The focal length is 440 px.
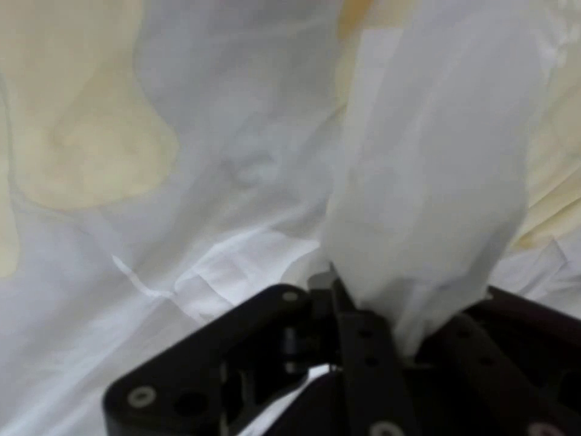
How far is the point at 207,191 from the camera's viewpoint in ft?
1.098

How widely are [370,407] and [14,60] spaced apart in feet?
0.960

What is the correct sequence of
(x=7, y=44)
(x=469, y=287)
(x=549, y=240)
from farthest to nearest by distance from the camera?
(x=549, y=240) > (x=7, y=44) > (x=469, y=287)

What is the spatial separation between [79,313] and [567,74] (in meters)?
0.462

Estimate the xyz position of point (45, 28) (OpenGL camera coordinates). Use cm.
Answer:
(-15.0, 11.6, -26.5)

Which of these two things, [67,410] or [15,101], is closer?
[15,101]

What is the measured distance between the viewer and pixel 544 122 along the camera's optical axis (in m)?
0.420

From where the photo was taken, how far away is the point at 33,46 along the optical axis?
266 millimetres

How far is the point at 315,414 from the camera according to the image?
8.3cm

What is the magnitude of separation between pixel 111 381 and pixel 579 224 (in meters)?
0.502

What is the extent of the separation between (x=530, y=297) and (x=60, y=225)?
484 mm

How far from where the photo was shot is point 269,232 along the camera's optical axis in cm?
36.2

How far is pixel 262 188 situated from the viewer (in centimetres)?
34.7

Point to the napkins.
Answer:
[431,170]

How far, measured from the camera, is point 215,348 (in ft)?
0.321

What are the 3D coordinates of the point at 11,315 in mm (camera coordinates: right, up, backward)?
(-206, -72, -319)

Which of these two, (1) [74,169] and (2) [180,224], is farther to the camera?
(2) [180,224]

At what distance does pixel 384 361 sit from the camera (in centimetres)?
8.9
